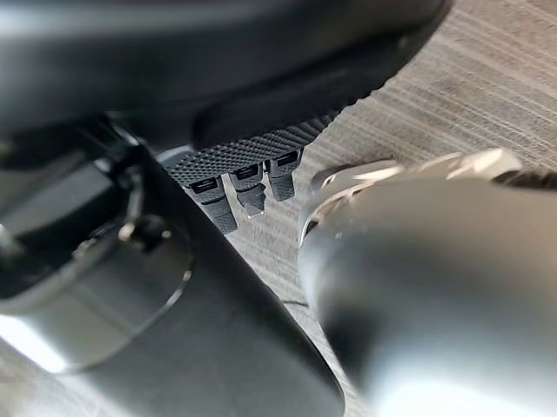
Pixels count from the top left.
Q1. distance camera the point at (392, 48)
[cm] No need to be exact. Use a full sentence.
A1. Measured from the camera, the point at (392, 48) is 6 centimetres away.

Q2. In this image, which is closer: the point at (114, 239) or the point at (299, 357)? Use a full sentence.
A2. For the point at (114, 239) versus the point at (299, 357), closer to the camera is the point at (114, 239).

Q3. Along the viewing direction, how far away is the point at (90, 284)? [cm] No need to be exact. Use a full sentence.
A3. Measured from the camera, the point at (90, 284) is 5 centimetres away.

